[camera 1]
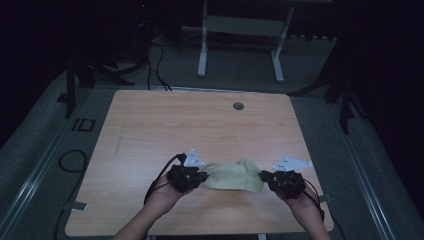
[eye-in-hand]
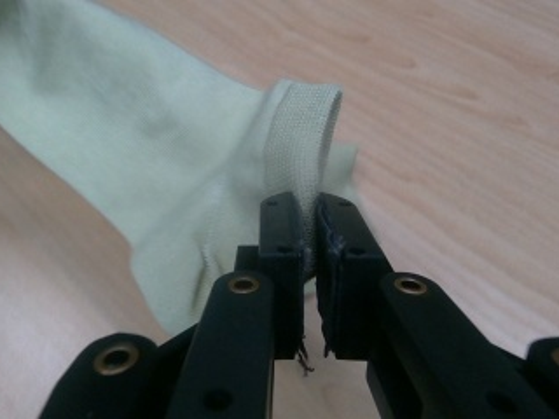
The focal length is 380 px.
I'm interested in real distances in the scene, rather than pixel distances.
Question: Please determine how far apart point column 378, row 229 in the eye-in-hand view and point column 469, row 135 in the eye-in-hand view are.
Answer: Roughly 4.0 inches.

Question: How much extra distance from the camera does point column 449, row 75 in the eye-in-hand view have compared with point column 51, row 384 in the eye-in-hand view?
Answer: 4.4 inches farther.

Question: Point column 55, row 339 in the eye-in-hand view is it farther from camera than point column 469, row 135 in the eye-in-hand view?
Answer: No.

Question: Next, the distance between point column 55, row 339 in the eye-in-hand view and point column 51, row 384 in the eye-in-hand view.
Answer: My estimate is 0.8 inches.

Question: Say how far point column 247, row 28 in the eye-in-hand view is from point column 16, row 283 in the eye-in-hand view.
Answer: Just about 9.4 inches.

